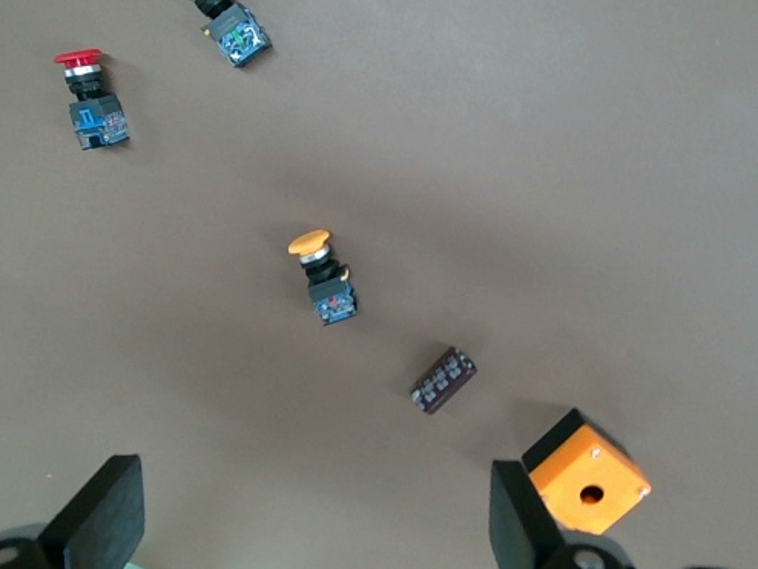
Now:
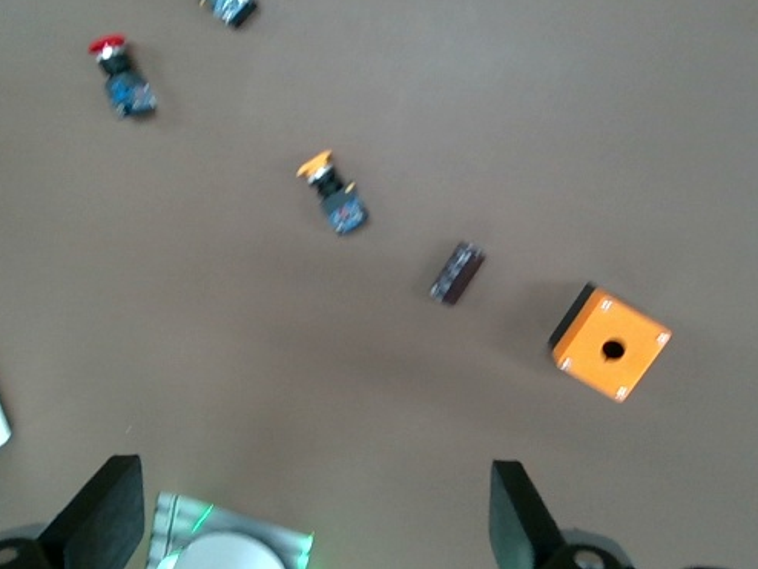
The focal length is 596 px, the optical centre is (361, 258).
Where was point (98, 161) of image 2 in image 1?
[49, 186]
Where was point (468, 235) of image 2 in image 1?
[461, 342]
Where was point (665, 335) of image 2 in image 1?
[645, 489]
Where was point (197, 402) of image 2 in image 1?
hidden
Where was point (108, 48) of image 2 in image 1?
[80, 67]
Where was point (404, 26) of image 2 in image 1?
[437, 108]
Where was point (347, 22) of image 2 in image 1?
[374, 89]
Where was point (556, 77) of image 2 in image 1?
[590, 198]
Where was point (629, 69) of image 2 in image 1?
[667, 205]
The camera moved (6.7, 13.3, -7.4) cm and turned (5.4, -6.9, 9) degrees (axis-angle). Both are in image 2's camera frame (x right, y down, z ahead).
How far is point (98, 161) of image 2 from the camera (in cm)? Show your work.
Same point in image 1: (49, 186)
Lens distortion: small
Corrected for the turn = (49, 186) rotated by (-5.4, 6.9, -9) degrees = (133, 286)
Disparity in y = 286 - 161 = 125 px
Pixels from centre = 286 - 258 = 28 px
Depth = (focal length × move down - pixels from centre × move ahead) / disparity = (596 × 13.3 - 28 × (-7.4)) / 125 = (7926.8 - (-207.2)) / 125 = 8134 / 125 = 65.1 cm
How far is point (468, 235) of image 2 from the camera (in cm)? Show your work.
Same point in image 1: (461, 342)
Lens distortion: small
Corrected for the turn = (461, 342) rotated by (-5.4, 6.9, -9) degrees = (556, 380)
Disparity in y = 380 - 235 = 145 px
Pixels from centre = 380 - 258 = 122 px
Depth = (focal length × move down - pixels from centre × move ahead) / disparity = (596 × 13.3 - 122 × (-7.4)) / 145 = (7926.8 - (-902.8)) / 145 = 8829.6 / 145 = 60.9 cm
